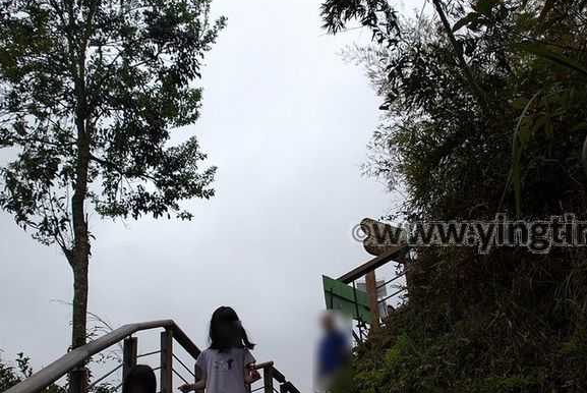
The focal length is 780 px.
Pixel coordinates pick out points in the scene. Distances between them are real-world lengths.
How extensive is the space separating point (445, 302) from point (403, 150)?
273 cm

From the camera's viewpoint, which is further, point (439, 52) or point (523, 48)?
point (439, 52)

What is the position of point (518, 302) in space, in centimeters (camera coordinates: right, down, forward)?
(141, 67, 493)

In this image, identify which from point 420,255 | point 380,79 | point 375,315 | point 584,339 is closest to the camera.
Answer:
point 584,339

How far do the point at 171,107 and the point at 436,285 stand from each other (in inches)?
263

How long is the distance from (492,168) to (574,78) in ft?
10.7

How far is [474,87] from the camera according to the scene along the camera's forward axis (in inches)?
230

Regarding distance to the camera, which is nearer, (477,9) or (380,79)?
(477,9)

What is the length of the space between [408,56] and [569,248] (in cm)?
225

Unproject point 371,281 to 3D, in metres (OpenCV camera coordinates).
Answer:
(0.81, 0.89, 8.10)

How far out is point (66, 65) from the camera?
37.2ft

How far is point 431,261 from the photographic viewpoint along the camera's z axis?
253 inches

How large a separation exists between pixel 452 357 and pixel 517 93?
1.87m

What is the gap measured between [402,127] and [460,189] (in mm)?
2567

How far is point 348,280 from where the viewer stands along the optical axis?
8.41m

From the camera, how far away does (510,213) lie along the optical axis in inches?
219

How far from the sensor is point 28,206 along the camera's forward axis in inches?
435

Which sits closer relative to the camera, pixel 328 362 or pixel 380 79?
pixel 328 362

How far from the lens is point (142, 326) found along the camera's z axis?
562cm

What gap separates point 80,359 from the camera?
13.3ft

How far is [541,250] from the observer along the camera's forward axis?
5052 millimetres

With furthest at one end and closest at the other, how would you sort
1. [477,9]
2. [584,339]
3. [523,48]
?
[584,339] → [477,9] → [523,48]

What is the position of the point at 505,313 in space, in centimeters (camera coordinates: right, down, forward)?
(131, 73, 486)
